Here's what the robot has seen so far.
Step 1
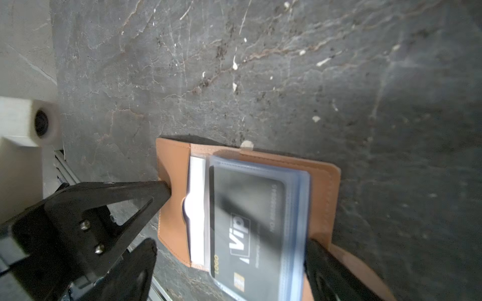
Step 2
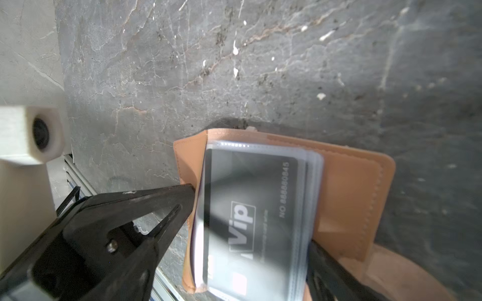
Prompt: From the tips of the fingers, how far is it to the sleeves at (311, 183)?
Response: 5.5 centimetres.

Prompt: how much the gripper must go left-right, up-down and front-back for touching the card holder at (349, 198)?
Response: Right: 5.6 centimetres / up: 3.4 centimetres / back: 0.2 centimetres.

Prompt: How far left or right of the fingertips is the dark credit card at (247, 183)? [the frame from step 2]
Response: Right: 1.0 centimetres.

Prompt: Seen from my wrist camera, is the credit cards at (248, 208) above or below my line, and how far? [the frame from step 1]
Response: Up: 1.1 centimetres.

